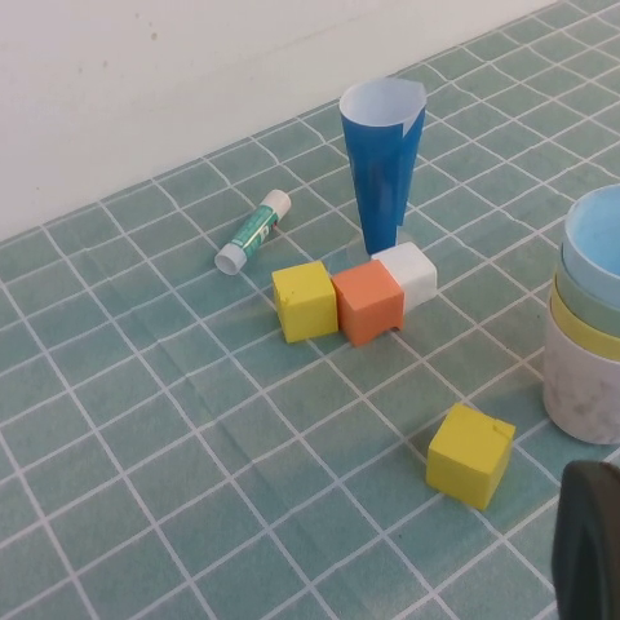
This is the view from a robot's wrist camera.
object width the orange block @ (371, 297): 41 millimetres
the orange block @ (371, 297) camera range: 485 millimetres
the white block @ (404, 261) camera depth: 517 millimetres
